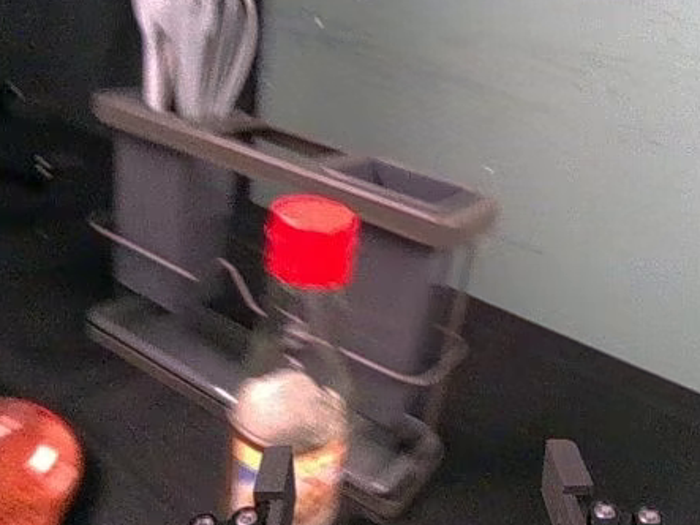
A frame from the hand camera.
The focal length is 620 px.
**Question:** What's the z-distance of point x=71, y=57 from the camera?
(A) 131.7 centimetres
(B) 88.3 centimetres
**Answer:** B

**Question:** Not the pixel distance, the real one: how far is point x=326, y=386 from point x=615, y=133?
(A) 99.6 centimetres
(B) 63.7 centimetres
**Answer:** B

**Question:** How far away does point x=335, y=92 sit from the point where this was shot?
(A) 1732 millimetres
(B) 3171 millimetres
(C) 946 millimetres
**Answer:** C

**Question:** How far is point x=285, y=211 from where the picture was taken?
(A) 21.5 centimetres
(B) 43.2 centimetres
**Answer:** A

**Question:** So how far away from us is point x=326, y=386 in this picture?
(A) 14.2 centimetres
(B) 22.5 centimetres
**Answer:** B

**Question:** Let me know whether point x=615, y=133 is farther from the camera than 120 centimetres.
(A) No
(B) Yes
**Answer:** A

